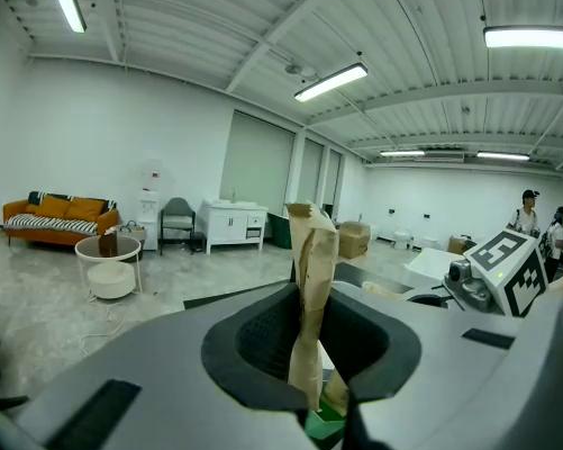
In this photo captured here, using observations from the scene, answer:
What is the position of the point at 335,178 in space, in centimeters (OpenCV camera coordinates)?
(177.0, -153.4, 525.5)

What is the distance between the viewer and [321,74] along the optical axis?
2.06 meters

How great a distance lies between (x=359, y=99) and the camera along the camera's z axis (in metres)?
2.50

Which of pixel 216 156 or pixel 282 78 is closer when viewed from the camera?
pixel 282 78

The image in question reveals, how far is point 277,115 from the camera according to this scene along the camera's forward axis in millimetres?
3575

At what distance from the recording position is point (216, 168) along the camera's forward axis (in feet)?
10.37

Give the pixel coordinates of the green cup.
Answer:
[324, 428]

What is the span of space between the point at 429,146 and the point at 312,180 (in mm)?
3786

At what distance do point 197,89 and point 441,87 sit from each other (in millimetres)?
4258

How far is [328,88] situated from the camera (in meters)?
1.94

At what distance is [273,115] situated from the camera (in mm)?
3533

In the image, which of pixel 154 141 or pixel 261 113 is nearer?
pixel 154 141

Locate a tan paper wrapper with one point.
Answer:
(311, 288)

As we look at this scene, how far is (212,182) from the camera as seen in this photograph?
3.19 meters

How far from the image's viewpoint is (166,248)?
2.81m

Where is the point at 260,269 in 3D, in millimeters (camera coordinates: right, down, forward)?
(-338, 696, 2673)

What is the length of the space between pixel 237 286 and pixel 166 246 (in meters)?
1.70

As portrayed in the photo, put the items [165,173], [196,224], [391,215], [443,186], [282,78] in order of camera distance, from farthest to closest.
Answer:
[391,215], [443,186], [196,224], [165,173], [282,78]

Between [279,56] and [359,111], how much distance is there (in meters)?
1.74
